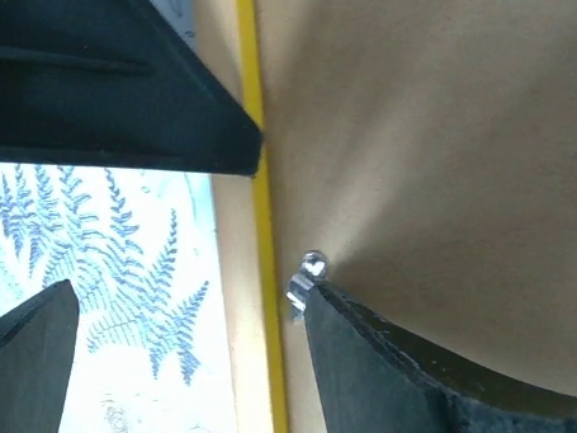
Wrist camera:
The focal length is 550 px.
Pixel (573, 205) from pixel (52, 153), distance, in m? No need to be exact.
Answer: 0.11 metres.
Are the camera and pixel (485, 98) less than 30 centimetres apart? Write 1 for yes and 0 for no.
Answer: 1
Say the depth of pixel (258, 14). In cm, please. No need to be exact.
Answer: 16 centimetres.
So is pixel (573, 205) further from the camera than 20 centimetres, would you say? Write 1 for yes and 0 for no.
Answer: 0
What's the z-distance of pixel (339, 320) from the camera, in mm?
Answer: 117 millimetres.
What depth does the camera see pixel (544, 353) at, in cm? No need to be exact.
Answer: 14 centimetres.
